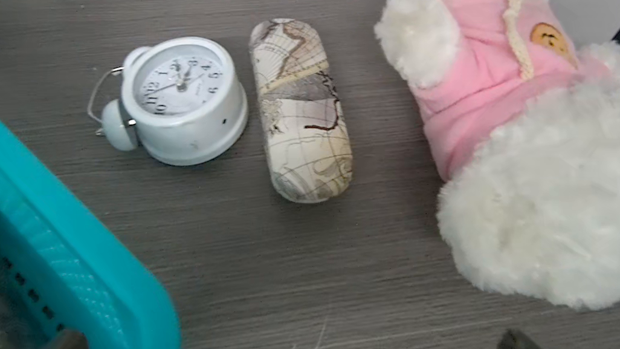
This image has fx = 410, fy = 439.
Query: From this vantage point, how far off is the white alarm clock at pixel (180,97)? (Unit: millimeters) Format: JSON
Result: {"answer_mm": 292}
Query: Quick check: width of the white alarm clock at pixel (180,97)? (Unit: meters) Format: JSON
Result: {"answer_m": 0.093}
